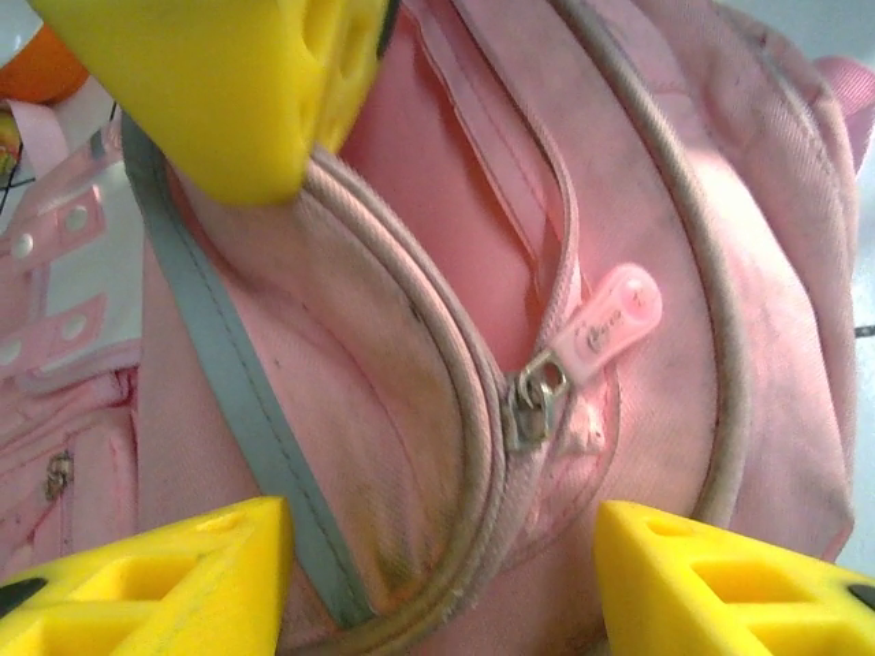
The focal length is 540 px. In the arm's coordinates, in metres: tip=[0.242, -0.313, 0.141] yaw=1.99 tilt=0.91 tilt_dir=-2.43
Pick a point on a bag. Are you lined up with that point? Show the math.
Bag: at (517, 297)
Where the gripper would land, going straight down: (445, 528)
Offset right in the picture ~ 0.014 m
Offset up in the picture ~ 0.046 m
Picture right, in the arm's axes = (cos(yaw), sin(yaw)) = (cos(1.99), sin(1.99)) = (-0.407, 0.913)
Picture up, in the arm's axes = (-sin(yaw), cos(yaw)) = (-0.913, -0.407)
Move = offset right * picture right + offset up * picture up = 0.014 * (-0.407, 0.913) + 0.046 * (-0.913, -0.407) = (-0.048, -0.006) m
Goal = tip + move = (0.242, -0.313) + (-0.048, -0.006) = (0.194, -0.319) m
Length of the move = sqrt((-0.048)**2 + (-0.006)**2) = 0.048 m
Lined up (within 0.02 m)? 0.048 >= 0.02, so no
